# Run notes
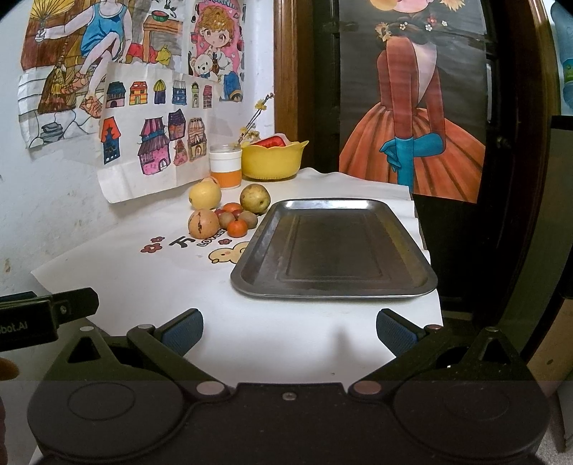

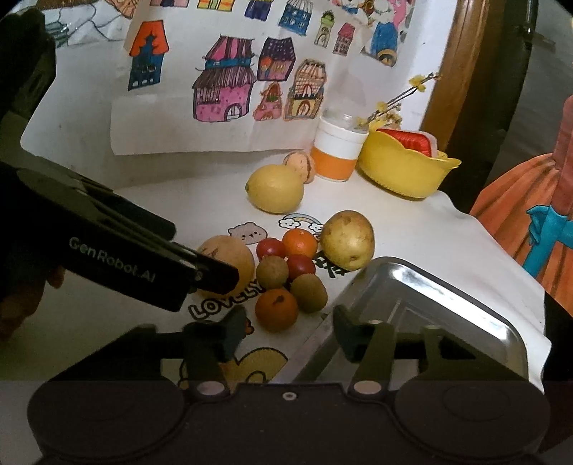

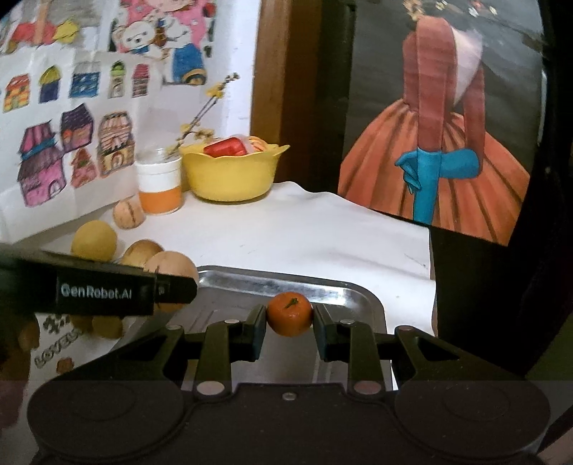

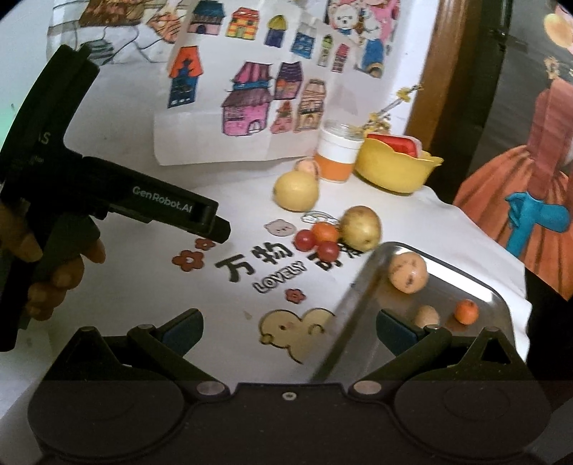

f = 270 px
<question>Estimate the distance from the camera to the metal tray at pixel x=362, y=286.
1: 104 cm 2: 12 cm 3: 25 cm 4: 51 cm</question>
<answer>3: 25 cm</answer>
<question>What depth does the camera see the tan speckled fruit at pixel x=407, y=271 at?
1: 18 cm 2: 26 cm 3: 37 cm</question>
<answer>2: 26 cm</answer>
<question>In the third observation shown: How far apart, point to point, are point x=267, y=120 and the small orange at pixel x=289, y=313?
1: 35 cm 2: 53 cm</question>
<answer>2: 53 cm</answer>
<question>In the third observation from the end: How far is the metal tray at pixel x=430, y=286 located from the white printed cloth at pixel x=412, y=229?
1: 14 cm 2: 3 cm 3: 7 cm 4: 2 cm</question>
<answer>1: 14 cm</answer>
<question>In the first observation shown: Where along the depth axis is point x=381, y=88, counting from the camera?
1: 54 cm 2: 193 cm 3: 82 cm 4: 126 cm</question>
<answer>3: 82 cm</answer>
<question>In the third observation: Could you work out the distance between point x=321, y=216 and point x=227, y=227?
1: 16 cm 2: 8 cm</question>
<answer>1: 16 cm</answer>
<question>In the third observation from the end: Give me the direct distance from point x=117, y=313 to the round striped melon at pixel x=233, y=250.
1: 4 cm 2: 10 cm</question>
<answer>2: 10 cm</answer>
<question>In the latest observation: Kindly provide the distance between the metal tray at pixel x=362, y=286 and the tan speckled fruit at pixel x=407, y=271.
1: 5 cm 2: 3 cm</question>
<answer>1: 5 cm</answer>
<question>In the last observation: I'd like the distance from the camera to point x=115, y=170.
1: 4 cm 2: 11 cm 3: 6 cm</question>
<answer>2: 11 cm</answer>
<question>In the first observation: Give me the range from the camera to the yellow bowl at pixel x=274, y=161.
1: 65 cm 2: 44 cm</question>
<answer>1: 65 cm</answer>
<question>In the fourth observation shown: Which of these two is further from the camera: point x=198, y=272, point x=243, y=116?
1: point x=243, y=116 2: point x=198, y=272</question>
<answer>1: point x=243, y=116</answer>
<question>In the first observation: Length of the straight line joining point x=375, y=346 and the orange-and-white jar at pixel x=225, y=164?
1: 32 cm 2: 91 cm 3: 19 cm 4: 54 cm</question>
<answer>4: 54 cm</answer>
